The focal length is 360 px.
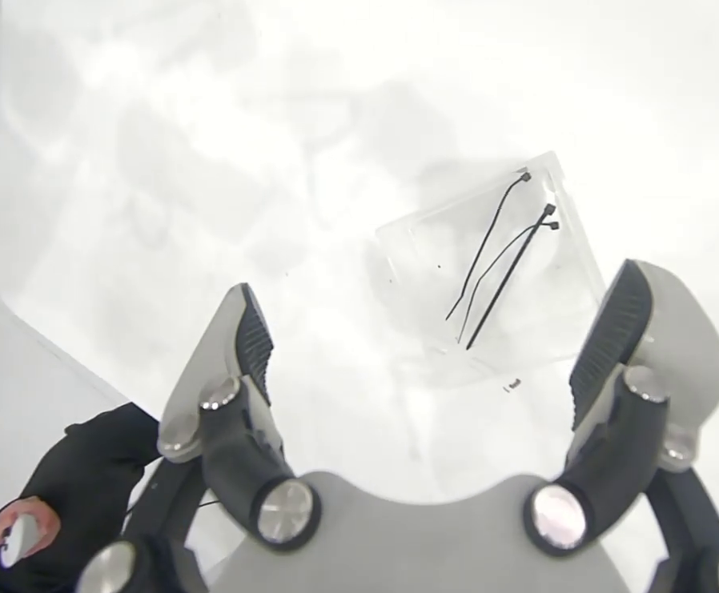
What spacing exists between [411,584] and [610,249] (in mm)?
180

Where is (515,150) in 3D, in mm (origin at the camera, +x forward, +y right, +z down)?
(175, 85, -80)

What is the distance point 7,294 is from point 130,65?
26.6cm

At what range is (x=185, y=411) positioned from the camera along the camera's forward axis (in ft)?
0.31

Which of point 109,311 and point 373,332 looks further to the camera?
point 109,311

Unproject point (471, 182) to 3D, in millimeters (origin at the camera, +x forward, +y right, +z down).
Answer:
(190, 65, -65)

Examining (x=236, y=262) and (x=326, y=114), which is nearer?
(x=326, y=114)

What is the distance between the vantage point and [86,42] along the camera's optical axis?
0.29 meters

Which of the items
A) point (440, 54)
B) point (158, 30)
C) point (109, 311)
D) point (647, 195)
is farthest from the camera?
point (109, 311)

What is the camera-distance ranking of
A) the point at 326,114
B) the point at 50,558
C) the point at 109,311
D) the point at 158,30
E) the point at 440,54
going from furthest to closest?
the point at 50,558, the point at 109,311, the point at 158,30, the point at 326,114, the point at 440,54

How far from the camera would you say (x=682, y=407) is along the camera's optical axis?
6.6 cm

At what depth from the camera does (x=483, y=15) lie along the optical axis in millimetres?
165

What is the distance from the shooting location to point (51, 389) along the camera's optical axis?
71.01 inches

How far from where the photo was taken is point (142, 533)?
0.08 m

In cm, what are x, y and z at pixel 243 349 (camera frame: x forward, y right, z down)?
(10.9, -3.1, 1.4)

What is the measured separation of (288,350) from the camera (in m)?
0.28

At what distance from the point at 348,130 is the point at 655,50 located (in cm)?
16.6

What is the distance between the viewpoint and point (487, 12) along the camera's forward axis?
0.16 metres

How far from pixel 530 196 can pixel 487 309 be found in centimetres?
7.0

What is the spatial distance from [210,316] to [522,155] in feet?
0.84

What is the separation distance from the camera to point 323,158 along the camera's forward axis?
228 mm

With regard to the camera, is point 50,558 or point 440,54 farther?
point 50,558

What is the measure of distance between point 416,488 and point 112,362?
287mm
